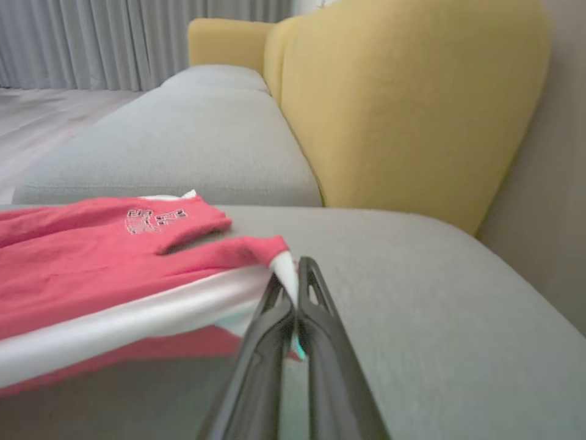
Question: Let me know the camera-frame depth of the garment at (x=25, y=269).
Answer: 227 mm.

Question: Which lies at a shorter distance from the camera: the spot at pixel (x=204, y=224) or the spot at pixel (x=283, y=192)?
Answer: The spot at pixel (x=204, y=224).

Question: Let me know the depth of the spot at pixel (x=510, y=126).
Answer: 498 mm.

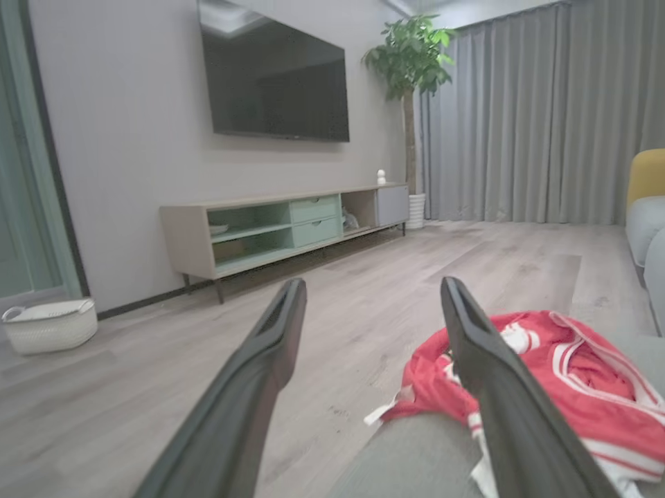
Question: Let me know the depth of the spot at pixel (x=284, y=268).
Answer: 2475 mm.

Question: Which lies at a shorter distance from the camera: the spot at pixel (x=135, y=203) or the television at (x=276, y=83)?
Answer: The spot at pixel (x=135, y=203).

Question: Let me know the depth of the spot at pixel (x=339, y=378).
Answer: 1046 mm.

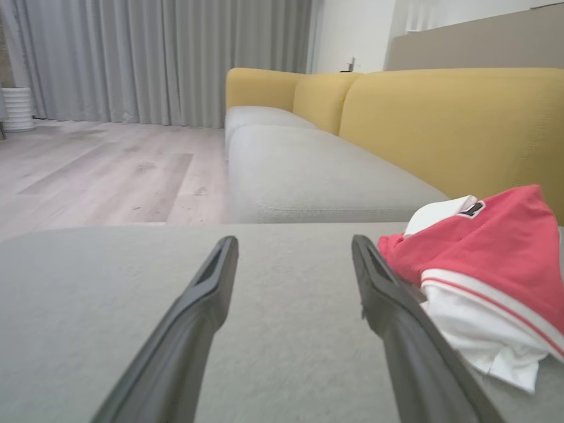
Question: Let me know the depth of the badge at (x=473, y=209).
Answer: 259 mm.

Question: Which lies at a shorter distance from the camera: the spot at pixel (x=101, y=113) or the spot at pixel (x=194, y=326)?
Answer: The spot at pixel (x=194, y=326).

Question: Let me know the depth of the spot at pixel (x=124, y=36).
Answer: 3149 mm.

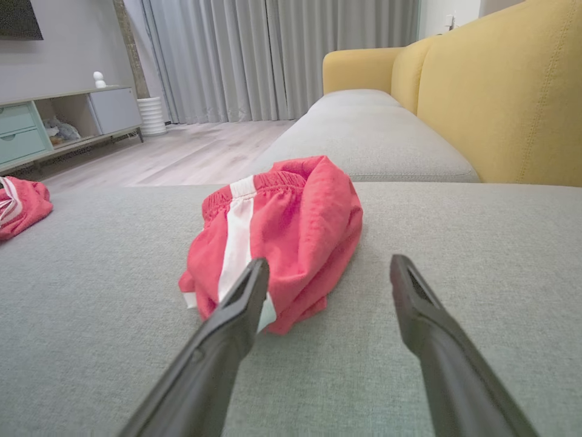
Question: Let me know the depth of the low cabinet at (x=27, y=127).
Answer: 2097 mm.

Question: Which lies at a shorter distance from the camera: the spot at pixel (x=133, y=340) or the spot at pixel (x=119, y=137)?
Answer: The spot at pixel (x=133, y=340).

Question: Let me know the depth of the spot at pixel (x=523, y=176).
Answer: 551 mm.

